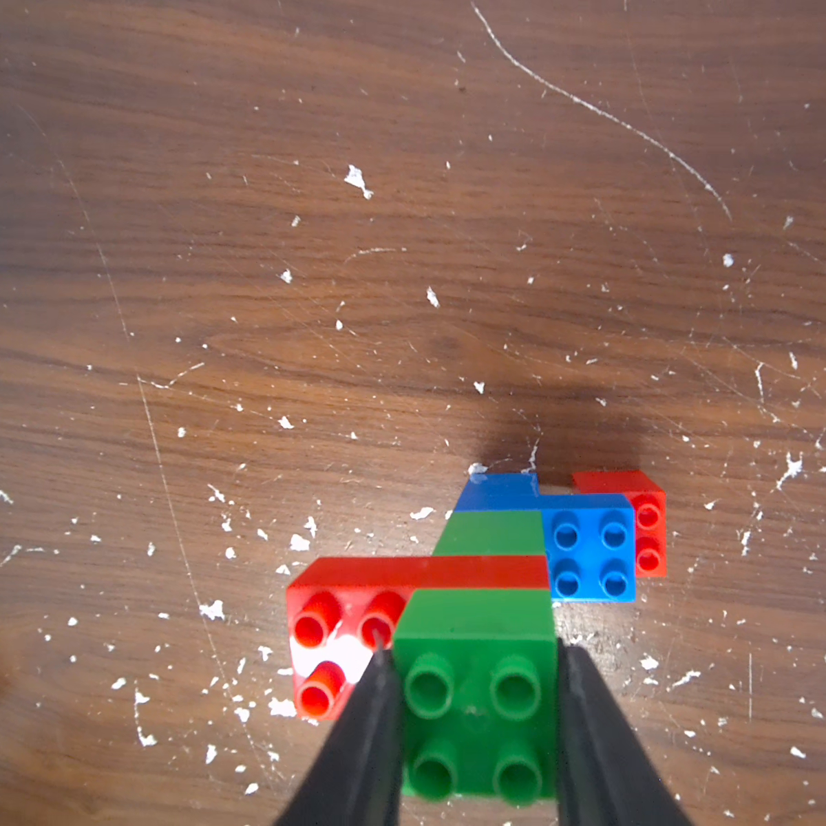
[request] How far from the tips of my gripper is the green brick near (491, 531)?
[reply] 4.5 centimeters.
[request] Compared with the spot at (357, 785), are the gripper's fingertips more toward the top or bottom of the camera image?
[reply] Top.
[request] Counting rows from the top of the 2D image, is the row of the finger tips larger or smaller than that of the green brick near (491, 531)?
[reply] Larger.
